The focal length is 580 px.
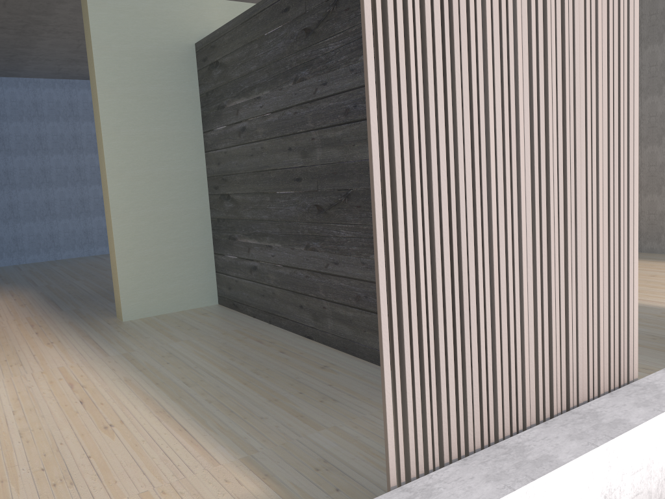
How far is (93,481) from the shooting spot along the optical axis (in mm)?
2039

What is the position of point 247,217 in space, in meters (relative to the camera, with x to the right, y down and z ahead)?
(-0.62, -0.24, 4.21)

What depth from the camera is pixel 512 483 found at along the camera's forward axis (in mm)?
1371

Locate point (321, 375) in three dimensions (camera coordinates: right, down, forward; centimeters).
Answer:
(-6, 65, 297)

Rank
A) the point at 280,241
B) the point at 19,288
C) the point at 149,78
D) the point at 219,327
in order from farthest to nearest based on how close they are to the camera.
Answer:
the point at 19,288 > the point at 149,78 > the point at 219,327 > the point at 280,241

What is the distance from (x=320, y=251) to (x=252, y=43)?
1.50 metres

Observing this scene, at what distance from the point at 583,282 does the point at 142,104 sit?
369 cm

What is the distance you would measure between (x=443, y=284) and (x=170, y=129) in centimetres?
363

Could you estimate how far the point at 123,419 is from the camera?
101 inches

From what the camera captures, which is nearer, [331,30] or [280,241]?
[331,30]

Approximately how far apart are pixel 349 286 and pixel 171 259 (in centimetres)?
201

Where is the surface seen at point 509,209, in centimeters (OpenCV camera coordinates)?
(48, -11, 157)

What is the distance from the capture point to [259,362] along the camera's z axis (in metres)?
3.26

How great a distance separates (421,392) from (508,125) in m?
0.74

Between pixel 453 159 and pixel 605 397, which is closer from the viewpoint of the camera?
pixel 453 159

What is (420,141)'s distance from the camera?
1.39 m

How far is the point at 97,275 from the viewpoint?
23.1 ft

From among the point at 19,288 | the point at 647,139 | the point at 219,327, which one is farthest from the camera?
the point at 19,288

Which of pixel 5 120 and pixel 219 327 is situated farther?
pixel 5 120

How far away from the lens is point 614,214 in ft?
6.11

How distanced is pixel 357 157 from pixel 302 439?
1452 mm

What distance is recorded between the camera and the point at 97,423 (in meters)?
2.54

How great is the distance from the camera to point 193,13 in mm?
4620
